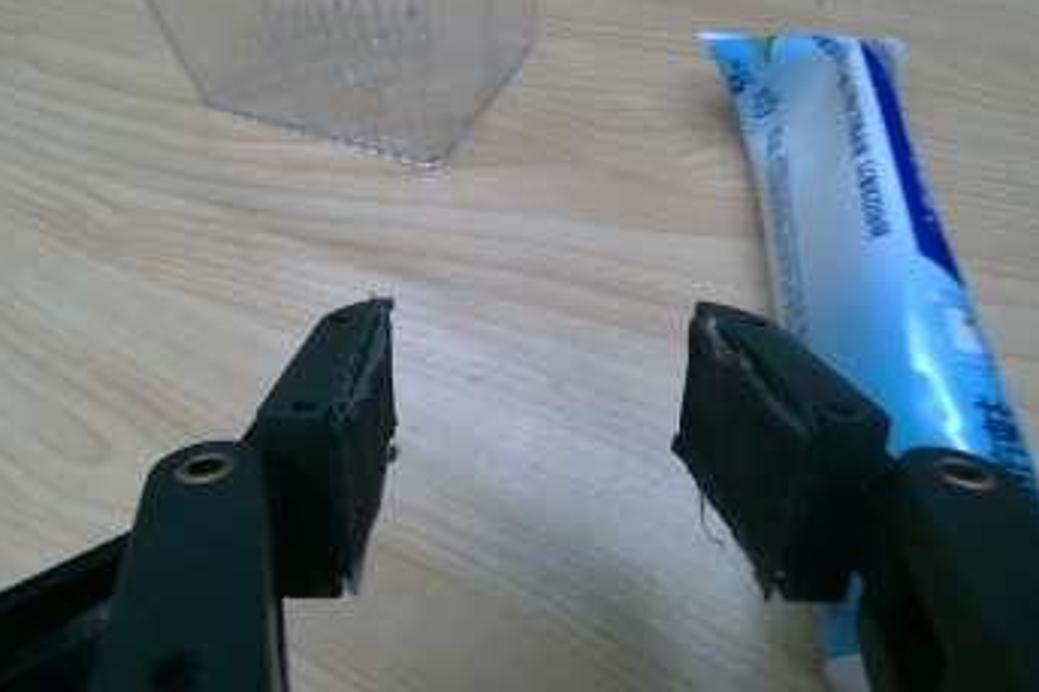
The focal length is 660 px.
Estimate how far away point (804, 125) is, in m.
0.17
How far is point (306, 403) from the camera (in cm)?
7.4
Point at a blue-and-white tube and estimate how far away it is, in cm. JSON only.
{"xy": [871, 291], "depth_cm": 12.5}
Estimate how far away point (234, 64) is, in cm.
20.7
